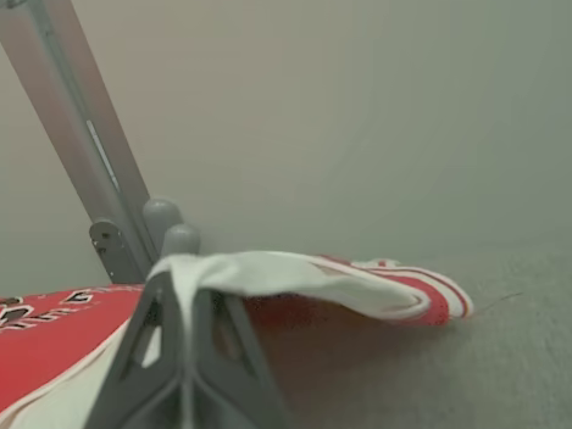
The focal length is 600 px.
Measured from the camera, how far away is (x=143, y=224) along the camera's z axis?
61.5 centimetres

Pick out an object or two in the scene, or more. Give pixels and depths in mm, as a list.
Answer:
- post (31,34): 504 mm

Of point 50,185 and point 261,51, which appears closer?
point 261,51

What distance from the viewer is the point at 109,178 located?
58.0cm

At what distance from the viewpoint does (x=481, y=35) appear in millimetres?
509

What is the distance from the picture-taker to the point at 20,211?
595mm

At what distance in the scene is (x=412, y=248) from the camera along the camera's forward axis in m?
0.62

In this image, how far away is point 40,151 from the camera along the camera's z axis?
56.0cm

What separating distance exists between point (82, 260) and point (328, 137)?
29.1cm

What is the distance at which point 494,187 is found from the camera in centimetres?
57.8

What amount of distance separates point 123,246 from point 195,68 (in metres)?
0.21

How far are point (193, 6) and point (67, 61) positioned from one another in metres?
0.12

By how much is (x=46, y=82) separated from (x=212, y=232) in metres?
0.22

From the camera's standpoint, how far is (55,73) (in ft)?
1.71

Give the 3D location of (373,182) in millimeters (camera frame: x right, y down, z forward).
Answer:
(78, -29, 581)

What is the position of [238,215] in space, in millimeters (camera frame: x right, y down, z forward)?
(-48, 1, 606)
